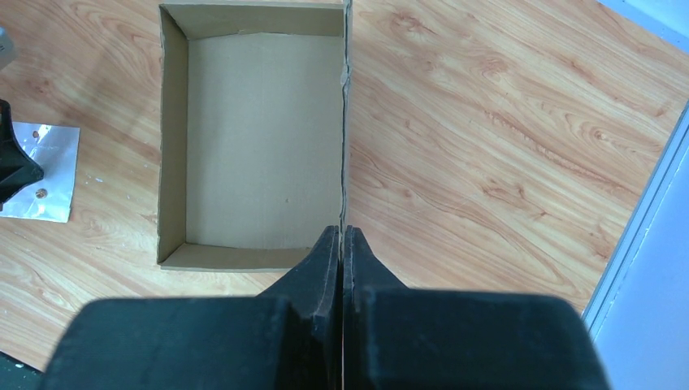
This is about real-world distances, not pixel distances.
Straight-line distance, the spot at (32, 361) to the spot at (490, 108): 598mm.
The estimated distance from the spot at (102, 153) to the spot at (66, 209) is 73mm.
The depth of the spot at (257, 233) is 393mm.
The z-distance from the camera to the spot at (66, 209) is 388mm.
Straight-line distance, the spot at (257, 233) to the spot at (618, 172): 451mm.
